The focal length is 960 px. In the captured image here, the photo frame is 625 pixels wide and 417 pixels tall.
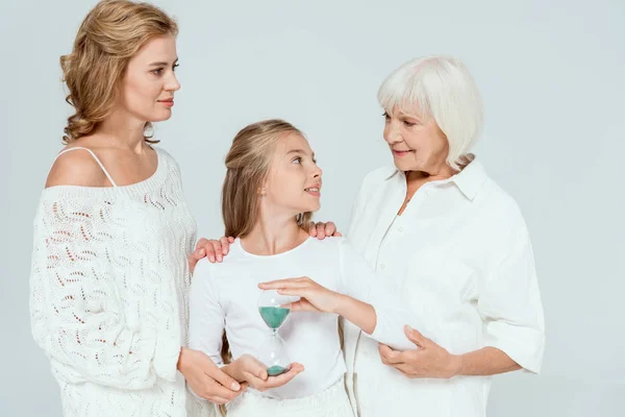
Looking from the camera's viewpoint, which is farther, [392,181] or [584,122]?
[584,122]

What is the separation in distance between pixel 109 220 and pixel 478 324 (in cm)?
132

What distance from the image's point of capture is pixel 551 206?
20.4ft

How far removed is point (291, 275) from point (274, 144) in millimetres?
457

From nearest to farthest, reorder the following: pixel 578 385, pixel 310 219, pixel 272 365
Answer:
pixel 272 365 → pixel 310 219 → pixel 578 385

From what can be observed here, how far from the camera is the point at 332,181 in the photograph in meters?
5.80

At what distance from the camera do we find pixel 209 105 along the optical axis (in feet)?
19.3

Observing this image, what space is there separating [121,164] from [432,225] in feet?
3.57

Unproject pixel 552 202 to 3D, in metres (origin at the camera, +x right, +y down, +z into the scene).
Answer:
(1.56, -0.04, 6.23)

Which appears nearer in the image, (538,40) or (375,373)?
(375,373)

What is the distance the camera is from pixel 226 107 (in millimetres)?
5875

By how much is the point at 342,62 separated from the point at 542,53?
1301mm

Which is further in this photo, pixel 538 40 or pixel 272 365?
pixel 538 40

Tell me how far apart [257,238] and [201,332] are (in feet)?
1.25

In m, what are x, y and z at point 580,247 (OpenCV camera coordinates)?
(1.78, 0.26, 6.33)

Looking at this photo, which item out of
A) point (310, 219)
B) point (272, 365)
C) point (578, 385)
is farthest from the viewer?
point (578, 385)

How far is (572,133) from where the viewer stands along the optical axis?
244 inches

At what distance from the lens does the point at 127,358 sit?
9.91 ft

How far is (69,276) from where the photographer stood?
2.98 m

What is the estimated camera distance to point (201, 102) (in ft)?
19.4

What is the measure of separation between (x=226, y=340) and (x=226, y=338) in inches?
0.5

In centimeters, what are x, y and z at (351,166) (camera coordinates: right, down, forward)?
(24, -26, 586)

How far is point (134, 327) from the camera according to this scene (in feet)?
10.3
